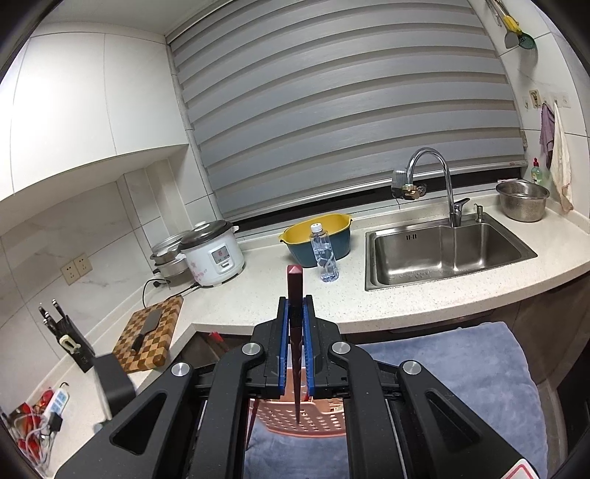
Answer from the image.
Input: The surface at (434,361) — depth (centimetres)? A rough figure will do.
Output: 35 cm.
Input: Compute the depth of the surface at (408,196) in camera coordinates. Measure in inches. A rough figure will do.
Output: 25 in.
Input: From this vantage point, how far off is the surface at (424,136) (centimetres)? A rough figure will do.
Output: 78 cm.
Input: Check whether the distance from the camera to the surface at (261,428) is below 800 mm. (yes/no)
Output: Yes.
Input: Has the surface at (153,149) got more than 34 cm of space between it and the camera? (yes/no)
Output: Yes.
